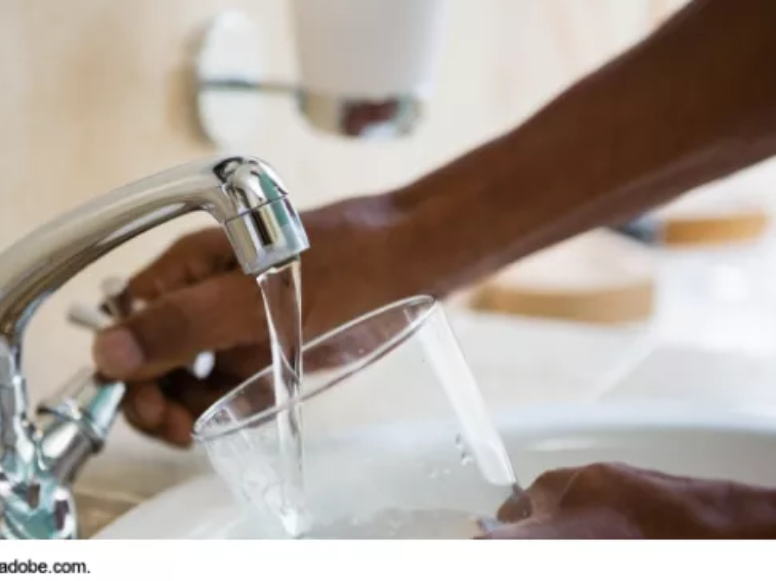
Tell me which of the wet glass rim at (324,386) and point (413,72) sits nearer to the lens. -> The wet glass rim at (324,386).
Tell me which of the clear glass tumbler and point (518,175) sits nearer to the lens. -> The clear glass tumbler.
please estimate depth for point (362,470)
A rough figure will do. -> 51 centimetres.
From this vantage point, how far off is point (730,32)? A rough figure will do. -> 55 centimetres.
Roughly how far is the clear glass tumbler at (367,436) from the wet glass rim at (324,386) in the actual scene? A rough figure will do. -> 5 centimetres.
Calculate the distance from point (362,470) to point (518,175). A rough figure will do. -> 15 centimetres.
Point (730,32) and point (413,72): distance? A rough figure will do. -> 20 centimetres.
